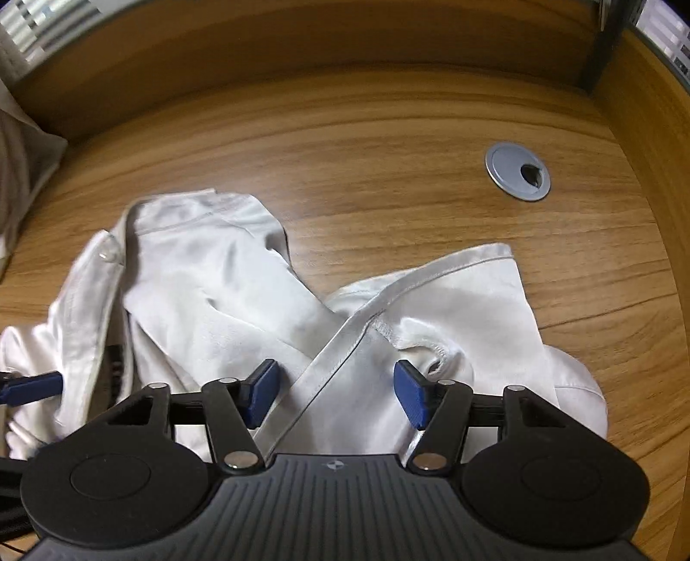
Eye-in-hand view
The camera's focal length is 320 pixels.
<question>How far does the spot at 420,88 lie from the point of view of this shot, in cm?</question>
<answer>about 27.1 cm</answer>
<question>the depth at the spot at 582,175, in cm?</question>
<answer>about 22.9 cm</answer>
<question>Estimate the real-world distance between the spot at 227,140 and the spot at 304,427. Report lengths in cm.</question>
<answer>about 25.2 cm</answer>
